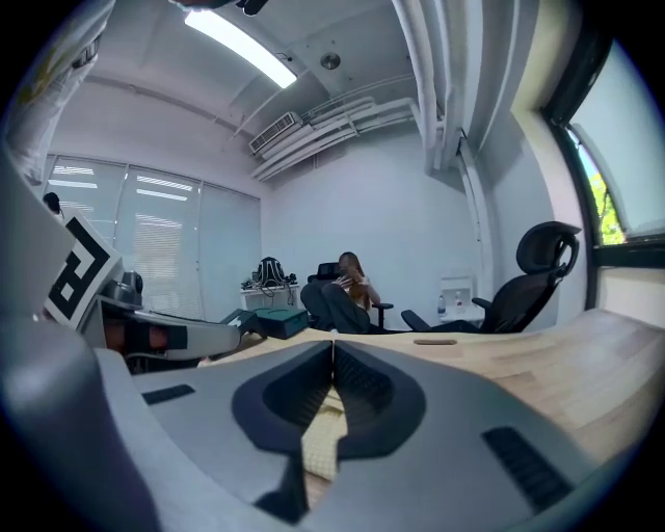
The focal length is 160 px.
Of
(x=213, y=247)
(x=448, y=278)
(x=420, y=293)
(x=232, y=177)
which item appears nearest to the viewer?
(x=448, y=278)

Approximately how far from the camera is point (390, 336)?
435 millimetres

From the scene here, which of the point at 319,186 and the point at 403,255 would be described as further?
the point at 319,186

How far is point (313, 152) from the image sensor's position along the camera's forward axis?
2006mm

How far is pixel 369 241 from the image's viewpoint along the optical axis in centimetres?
186.1

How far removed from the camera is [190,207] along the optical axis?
160.0 centimetres

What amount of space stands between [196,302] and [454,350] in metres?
2.482

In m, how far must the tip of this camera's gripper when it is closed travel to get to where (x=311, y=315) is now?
0.923

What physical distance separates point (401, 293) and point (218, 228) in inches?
102.28

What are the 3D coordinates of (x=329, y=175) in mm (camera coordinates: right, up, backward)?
(-45, 1324, -2166)

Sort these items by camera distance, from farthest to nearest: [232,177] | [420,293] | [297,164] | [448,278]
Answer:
[297,164] > [232,177] > [420,293] > [448,278]

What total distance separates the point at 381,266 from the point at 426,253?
52.1cm

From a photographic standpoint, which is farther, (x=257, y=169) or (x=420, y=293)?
(x=257, y=169)

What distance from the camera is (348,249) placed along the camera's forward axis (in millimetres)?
1988

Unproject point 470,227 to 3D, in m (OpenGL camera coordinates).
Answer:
(1.445, 0.383, -1.318)

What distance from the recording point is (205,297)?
1.737 metres

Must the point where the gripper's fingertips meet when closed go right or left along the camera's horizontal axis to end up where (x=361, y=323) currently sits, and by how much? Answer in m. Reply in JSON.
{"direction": "right", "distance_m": 0.187}

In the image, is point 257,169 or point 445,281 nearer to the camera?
point 445,281

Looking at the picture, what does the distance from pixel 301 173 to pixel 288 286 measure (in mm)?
1905

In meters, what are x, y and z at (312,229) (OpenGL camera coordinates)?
(-0.304, 0.504, -2.260)

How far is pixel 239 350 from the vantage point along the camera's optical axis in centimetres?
37.9

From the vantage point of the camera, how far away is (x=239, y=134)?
2088 mm

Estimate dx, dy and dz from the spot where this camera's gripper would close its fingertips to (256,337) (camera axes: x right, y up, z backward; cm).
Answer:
(-26.0, -20.4, -37.8)

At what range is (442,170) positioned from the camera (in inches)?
56.94

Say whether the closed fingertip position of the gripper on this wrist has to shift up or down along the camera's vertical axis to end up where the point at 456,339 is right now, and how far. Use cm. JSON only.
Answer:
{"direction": "down", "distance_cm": 15.1}

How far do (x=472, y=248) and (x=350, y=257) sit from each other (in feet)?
4.232

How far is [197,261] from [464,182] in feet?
10.345
